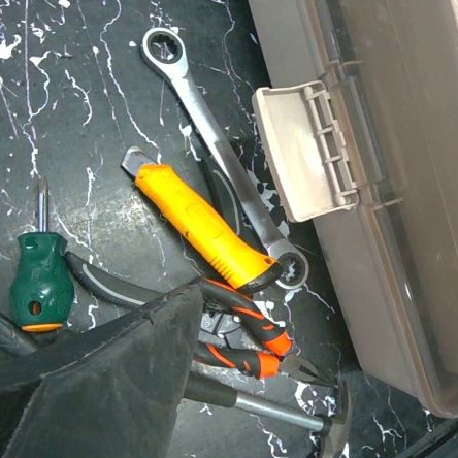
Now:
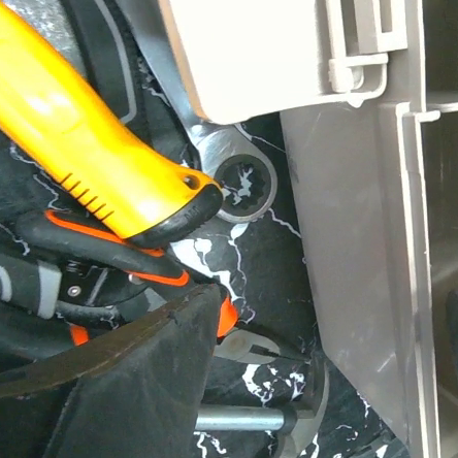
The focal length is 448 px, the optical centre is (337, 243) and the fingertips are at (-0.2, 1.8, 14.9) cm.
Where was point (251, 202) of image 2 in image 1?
[295, 279]
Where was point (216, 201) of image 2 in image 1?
[279, 271]
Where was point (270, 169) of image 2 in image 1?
[305, 260]
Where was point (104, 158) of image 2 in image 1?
[230, 249]
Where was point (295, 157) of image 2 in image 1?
[325, 247]
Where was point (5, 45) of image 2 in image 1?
[194, 205]
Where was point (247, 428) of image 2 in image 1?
[299, 426]
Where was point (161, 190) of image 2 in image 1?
[254, 264]
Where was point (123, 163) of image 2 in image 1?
[238, 251]
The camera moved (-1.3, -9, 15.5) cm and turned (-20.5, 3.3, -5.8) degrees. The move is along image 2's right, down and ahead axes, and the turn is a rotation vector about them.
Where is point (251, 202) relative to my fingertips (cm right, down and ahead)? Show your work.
In image 1: (295, 279)
Lens distortion: small
With the camera's turn undone = (295, 279) rotated by (20.5, -3.3, 5.8) degrees = (271, 109)
Shift in y = 109 - 202 = -93 px
Pixels from centre = 109 - 243 = -134 px
Depth = (focal length × move down - pixels from centre × move ahead) / shift = (448 × (-9) - (-134) × 15.5) / (-93) = (-4032 - (-2077)) / (-93) = -1955 / (-93) = 21.0 cm
Right of the camera = (x - centre x) × depth / focal length = (251 - 337) × 21.0 / 448 = -4.0 cm
Down from the camera = (y - centre y) × depth / focal length = (202 - 243) × 21.0 / 448 = -1.9 cm
From the fingertips = (right, down, depth) - fingertips = (-4.0, -1.9, 21.0) - (-0.2, 1.8, 14.9) = (-3.8, -3.7, 6.1) cm
Between the fingers? no
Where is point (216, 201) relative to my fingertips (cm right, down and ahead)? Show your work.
In image 1: (279, 271)
Lens distortion: small
With the camera's turn undone = (279, 271) rotated by (20.5, -3.3, 5.8) degrees = (255, 98)
Shift in y = 98 - 201 = -103 px
Pixels from centre = 98 - 243 = -145 px
Depth = (focal length × move down - pixels from centre × move ahead) / shift = (448 × (-9) - (-145) × 15.5) / (-103) = (-4032 - (-2247.5)) / (-103) = -1784.5 / (-103) = 17.3 cm
Right of the camera = (x - centre x) × depth / focal length = (216 - 337) × 17.3 / 448 = -4.7 cm
Down from the camera = (y - centre y) × depth / focal length = (201 - 243) × 17.3 / 448 = -1.6 cm
From the fingertips = (right, down, depth) - fingertips = (-4.7, -1.6, 17.3) - (-0.2, 1.8, 14.9) = (-4.5, -3.4, 2.4) cm
Between the fingers? no
